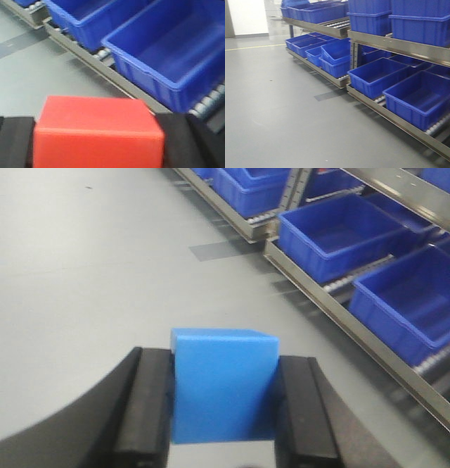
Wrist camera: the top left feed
<question>How far back from the lens is the red block at 97,160?</question>
<answer>Approximately 0.10 m.</answer>
<question>Report the depth value at point 46,129.</question>
<answer>Approximately 0.09 m.</answer>
<question>Distance from point 46,129 to point 220,54?</question>
<answer>Approximately 1.09 m.</answer>
<question>How far are point 15,80 and the red block at 97,160 from each other?</question>
<answer>Approximately 1.68 m.</answer>
